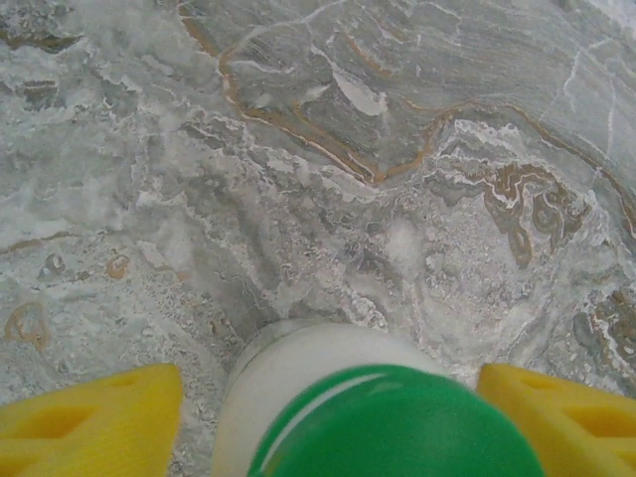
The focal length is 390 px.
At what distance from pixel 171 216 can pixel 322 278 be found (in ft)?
0.207

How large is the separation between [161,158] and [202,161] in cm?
1.5

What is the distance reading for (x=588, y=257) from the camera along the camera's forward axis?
0.181 meters

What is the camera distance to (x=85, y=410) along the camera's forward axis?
0.070 m

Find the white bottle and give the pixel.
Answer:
(298, 363)

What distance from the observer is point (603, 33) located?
20.7 centimetres

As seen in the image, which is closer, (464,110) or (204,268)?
(204,268)

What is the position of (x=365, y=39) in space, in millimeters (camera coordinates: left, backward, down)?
(-19, -178, -92)

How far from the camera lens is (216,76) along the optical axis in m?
0.161

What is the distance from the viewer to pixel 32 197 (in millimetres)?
140

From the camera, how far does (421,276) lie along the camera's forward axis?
0.537 ft

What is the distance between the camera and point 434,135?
17.6 cm

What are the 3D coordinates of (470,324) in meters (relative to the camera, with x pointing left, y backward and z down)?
(-0.062, -0.164, 0.036)

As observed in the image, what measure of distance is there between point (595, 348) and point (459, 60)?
0.484ft

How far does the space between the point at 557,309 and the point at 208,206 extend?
0.158m

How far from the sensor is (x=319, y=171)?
0.163 metres

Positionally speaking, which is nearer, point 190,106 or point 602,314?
point 190,106

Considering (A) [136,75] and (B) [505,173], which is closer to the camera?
(A) [136,75]
